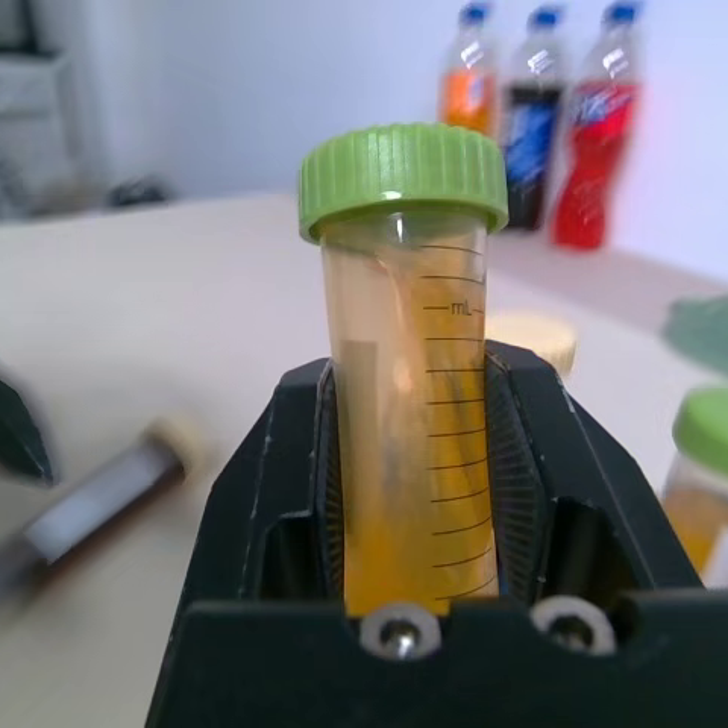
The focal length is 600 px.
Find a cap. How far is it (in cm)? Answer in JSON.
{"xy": [395, 166], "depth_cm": 8.3}
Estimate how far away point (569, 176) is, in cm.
67.7
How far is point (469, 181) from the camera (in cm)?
8.6
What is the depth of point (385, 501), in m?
0.093
